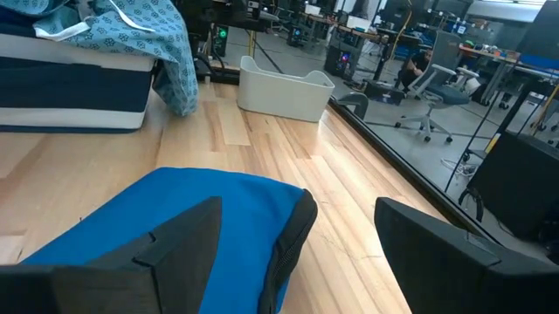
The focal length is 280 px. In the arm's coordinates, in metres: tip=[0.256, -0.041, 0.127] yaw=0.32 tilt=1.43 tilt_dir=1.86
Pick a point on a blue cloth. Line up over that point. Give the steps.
Blue cloth: pixel (258, 199)
Spot straight below the gripper: below the image
Gap right in the image ≈ -0.010 m
Gap up in the image ≈ 0.100 m
Image right, in the arm's axes = (cos(yaw), sin(yaw)) = (cos(0.32), sin(0.32)) = (0.949, 0.315)
Image up, in the arm's axes = (-sin(yaw), cos(yaw)) = (-0.315, 0.949)
Move = gap right × image right + gap up × image up = -0.010 × (0.949, 0.315) + 0.100 × (-0.315, 0.949) = (-0.041, 0.092) m
Goal = tip + move = (0.256, -0.041) + (-0.041, 0.092) = (0.215, 0.051) m
Distance to move = √((-0.041)² + 0.092²) = 0.101 m
Lined up to begin with (within 0.02 m)? 0.101 ≥ 0.02, so no
